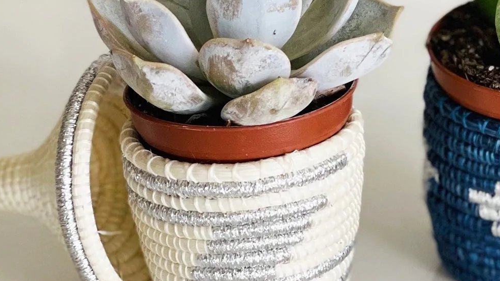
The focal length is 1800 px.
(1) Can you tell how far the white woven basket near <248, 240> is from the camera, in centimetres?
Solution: 45.3 centimetres.
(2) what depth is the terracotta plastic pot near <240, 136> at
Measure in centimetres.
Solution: 44.5 centimetres.
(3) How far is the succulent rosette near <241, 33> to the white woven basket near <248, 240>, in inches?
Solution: 2.1 inches.
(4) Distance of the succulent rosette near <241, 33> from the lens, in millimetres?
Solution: 444 millimetres.
